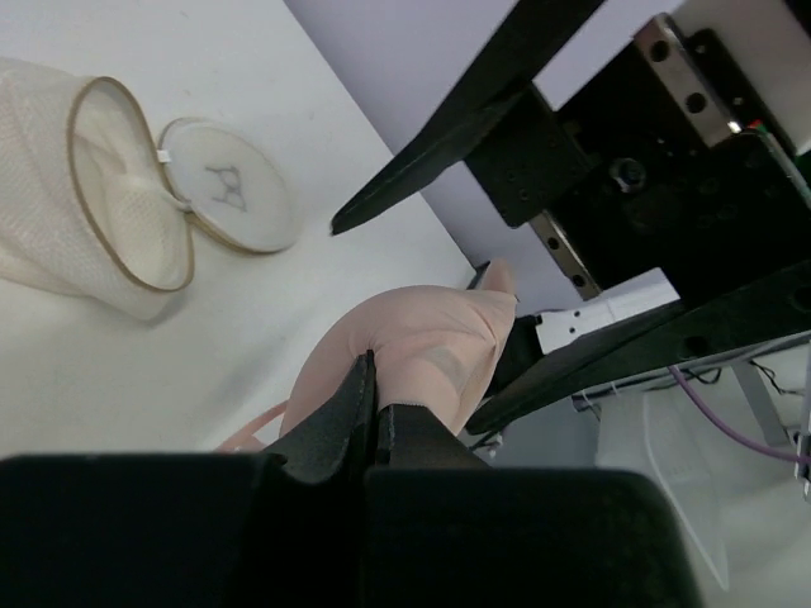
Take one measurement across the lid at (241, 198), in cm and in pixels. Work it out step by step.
Actual span ≈ 16.3 cm
Edge pixels: (171, 122), (285, 246)
Span in the image = √((285 - 171)² + (246 - 122)²) = 168 px
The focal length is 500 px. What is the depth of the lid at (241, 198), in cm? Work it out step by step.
Distance from the camera = focal length · actual span / span in the image = 500 · 16.3 / 168 = 48.5 cm
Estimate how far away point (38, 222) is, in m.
0.307
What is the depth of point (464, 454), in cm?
7.9
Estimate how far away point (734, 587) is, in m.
1.154
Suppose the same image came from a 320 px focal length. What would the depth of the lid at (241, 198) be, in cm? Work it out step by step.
Distance from the camera = focal length · actual span / span in the image = 320 · 16.3 / 168 = 31.0 cm
